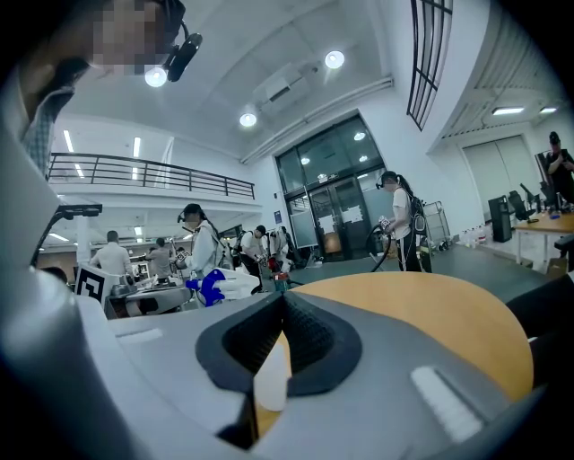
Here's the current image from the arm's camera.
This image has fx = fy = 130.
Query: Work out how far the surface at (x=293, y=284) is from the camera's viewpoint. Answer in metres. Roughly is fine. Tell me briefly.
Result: I'd estimate 2.1 m.
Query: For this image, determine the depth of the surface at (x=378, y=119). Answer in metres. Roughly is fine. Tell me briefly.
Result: Estimated at 2.5 m.
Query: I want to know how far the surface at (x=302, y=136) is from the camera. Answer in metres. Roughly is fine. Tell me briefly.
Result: Approximately 3.7 m.
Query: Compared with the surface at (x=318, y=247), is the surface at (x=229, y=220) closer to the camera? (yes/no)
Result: No.
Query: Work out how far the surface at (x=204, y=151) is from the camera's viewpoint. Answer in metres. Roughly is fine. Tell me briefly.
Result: It's roughly 3.4 m from the lens.
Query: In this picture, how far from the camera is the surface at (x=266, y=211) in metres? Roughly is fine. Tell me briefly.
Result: Close to 4.4 m.
